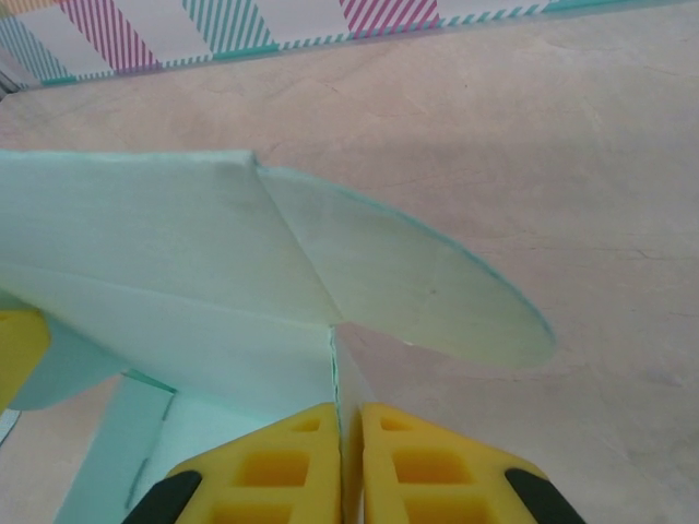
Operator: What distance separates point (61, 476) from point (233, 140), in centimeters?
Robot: 27.1
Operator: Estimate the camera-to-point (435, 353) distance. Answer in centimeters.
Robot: 21.6
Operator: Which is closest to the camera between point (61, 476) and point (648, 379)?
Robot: point (648, 379)
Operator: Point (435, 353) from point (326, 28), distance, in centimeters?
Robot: 34.6
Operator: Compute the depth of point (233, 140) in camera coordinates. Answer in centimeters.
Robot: 36.9
